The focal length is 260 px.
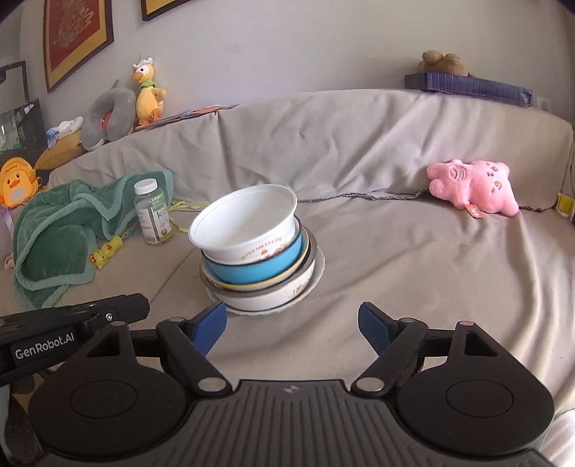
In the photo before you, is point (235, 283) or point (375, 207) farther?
point (375, 207)

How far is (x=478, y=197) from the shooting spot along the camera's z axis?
510 mm

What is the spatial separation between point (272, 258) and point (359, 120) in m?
0.479

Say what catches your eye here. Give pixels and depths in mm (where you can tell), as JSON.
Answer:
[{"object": "tilted white tub", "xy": [244, 226], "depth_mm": 392}, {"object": "clear vitamin bottle", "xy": [153, 212]}, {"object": "white plate", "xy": [316, 277], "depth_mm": 374}, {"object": "pink plush", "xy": [474, 187], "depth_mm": 512}, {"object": "neck pillow", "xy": [108, 119], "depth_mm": 835}, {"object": "green blanket", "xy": [61, 230], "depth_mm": 536}]

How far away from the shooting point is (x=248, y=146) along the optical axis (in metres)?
0.708

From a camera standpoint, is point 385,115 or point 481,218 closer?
point 481,218

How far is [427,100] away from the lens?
0.544m

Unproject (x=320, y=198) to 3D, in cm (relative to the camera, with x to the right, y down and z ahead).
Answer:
(7.4, -11.2, 68.5)

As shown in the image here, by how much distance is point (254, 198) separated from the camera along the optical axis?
393 millimetres

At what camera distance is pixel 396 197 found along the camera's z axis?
2.076ft

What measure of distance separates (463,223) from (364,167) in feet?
0.933

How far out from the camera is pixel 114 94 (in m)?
0.820

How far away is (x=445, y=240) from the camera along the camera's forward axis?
1.473 feet

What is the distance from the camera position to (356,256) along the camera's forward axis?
1.487ft

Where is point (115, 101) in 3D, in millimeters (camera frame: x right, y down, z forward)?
(-726, -581, 817)

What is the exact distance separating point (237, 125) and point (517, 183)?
81.1cm

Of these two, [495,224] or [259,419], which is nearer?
[259,419]

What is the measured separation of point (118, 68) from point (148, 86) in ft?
0.891
